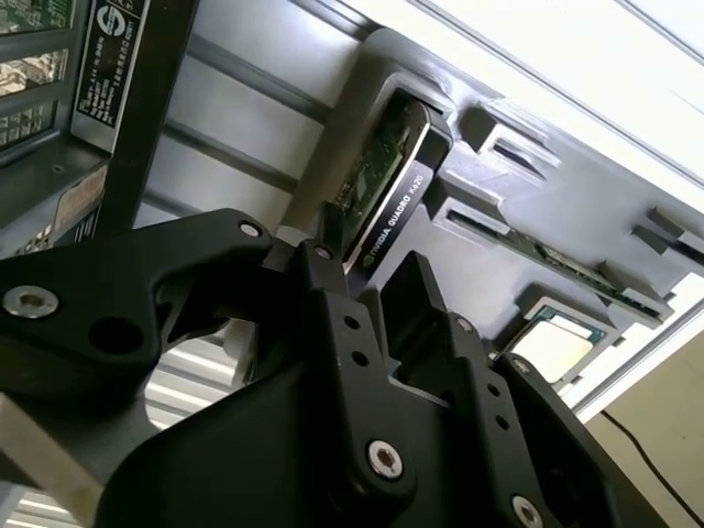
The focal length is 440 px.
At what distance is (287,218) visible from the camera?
225 millimetres

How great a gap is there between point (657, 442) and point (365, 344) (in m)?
2.063

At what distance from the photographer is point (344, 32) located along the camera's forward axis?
0.183 meters

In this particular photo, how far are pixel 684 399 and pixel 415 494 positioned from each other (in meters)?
1.928

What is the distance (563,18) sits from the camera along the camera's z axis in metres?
0.180

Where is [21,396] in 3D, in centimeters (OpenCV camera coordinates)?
(-4.6, 1.9, 6.0)

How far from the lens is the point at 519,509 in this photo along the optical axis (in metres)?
0.065

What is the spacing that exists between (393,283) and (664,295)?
20.7 cm

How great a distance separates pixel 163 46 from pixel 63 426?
0.516 ft

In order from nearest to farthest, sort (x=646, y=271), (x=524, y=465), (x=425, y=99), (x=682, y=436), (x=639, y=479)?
(x=524, y=465) → (x=425, y=99) → (x=646, y=271) → (x=682, y=436) → (x=639, y=479)

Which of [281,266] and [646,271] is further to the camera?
[646,271]

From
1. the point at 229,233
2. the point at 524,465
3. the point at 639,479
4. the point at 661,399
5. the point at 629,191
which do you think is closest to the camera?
the point at 524,465

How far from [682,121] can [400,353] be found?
18.6 centimetres

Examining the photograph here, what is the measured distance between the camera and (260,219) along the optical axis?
0.753 feet

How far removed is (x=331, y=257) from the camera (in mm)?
116

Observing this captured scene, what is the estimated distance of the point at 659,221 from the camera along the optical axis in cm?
21.6

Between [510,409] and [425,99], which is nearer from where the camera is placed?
[510,409]

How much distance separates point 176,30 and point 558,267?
19.8cm

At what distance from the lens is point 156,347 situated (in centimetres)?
6.6

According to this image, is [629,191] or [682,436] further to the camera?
[682,436]

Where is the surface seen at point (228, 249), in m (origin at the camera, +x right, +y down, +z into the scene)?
(-0.028, -0.003, 0.098)

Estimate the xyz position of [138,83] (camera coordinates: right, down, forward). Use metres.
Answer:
(-0.087, -0.073, 0.176)

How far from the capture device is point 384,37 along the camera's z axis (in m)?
0.181
